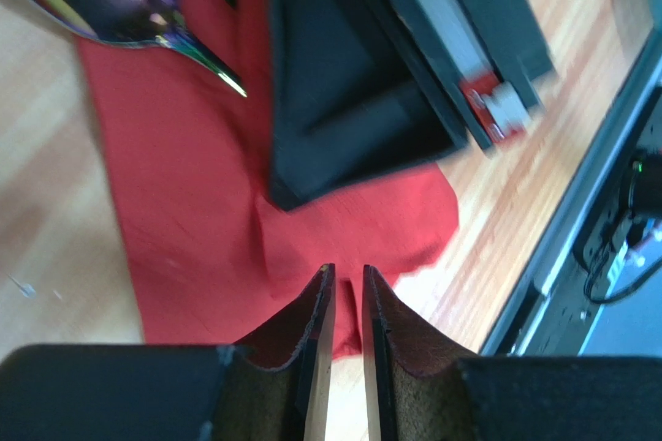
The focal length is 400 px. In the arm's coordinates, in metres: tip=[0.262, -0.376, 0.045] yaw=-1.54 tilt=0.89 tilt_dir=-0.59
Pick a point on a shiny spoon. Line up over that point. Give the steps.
Shiny spoon: pixel (128, 23)
Going straight down, the gripper lands at: (304, 254)
Error right in the image ≈ -0.063 m
Error up in the image ≈ 0.083 m
Image right, in the arm's axes = (cos(yaw), sin(yaw)) = (cos(-1.54), sin(-1.54)) = (0.031, -1.000)
Image up, in the arm's axes = (-sin(yaw), cos(yaw)) = (1.000, 0.031)
Move = error right * image right + error up * image up = -0.063 * (0.031, -1.000) + 0.083 * (1.000, 0.031) = (0.081, 0.066) m
Goal = tip + move = (0.262, -0.376) + (0.081, 0.066) = (0.343, -0.310) m
Distance to move = sqrt(0.081^2 + 0.066^2) = 0.104 m
Lined up already (within 0.02 m)? 0.104 >= 0.02, so no
